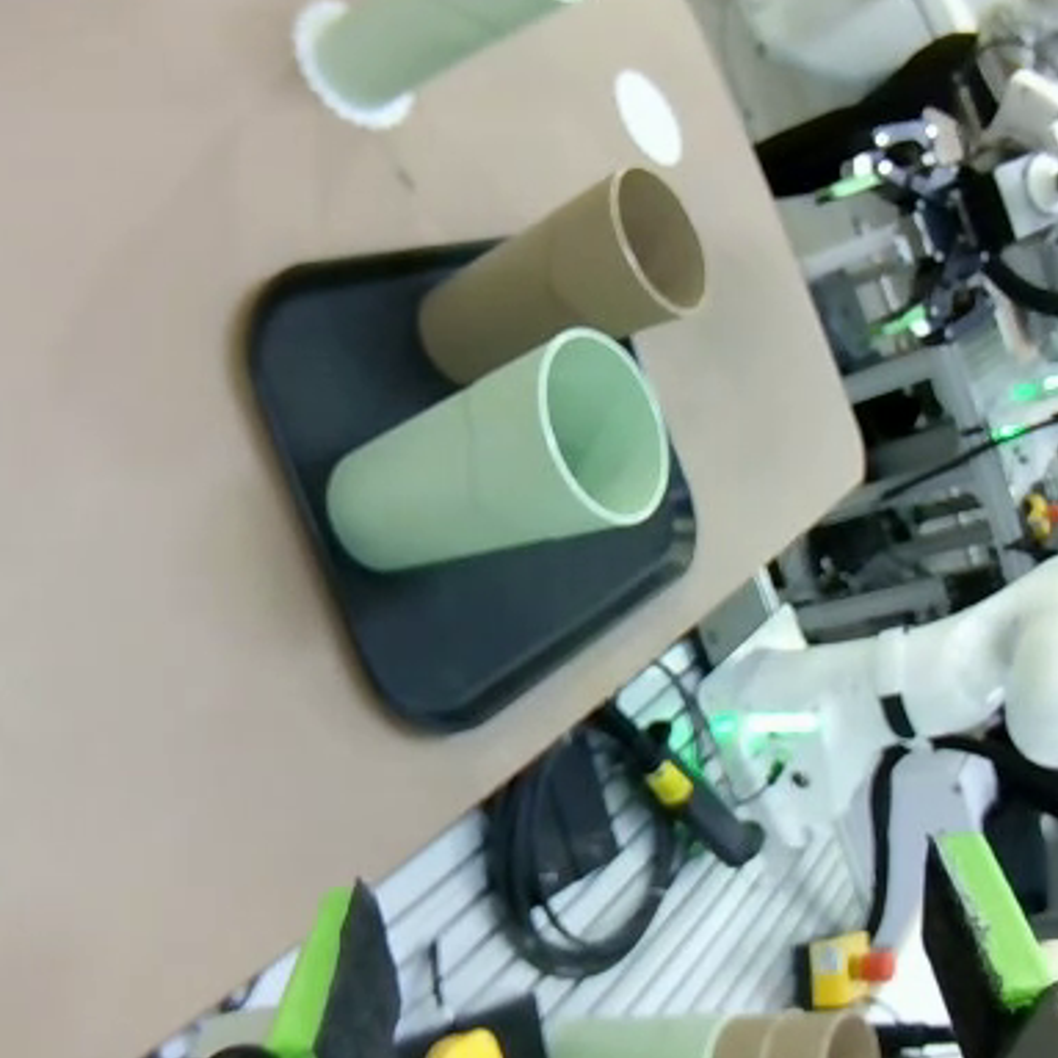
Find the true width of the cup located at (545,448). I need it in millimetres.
72
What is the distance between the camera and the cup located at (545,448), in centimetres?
39.4
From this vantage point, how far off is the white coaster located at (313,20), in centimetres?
56.8
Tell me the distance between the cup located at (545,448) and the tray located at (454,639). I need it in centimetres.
19.1
